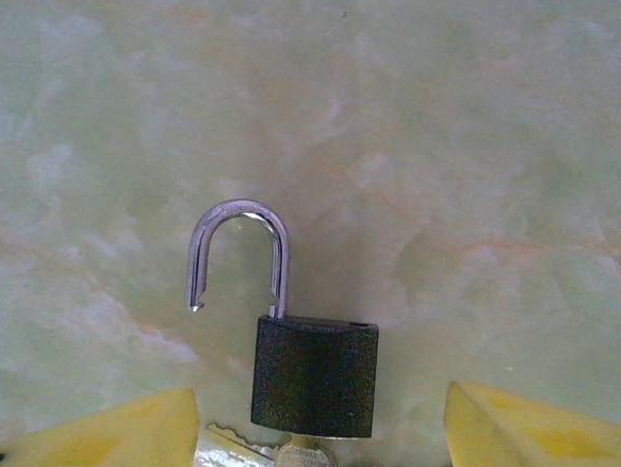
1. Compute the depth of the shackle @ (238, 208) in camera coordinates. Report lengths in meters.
roughly 0.119 m
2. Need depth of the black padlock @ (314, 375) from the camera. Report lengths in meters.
roughly 0.104 m
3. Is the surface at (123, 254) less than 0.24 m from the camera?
yes
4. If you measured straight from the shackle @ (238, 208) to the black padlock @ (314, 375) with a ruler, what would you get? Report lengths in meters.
roughly 0.051 m
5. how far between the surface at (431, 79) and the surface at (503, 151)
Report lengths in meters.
roughly 0.029 m
